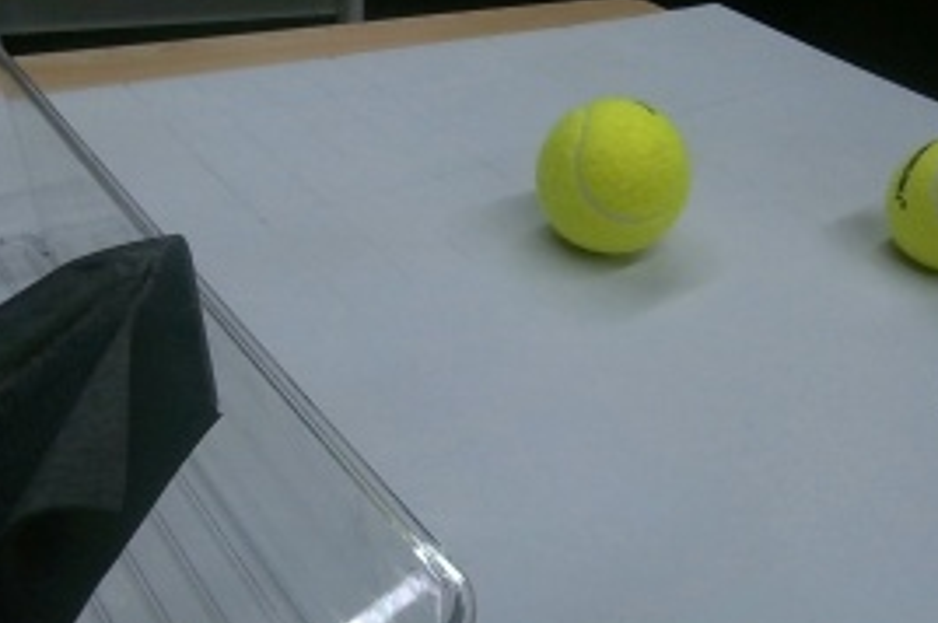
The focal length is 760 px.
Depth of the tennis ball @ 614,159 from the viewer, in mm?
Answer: 301
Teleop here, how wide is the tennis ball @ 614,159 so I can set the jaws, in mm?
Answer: 62
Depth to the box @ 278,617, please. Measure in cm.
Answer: 18.5
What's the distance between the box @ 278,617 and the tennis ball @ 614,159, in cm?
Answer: 20.1
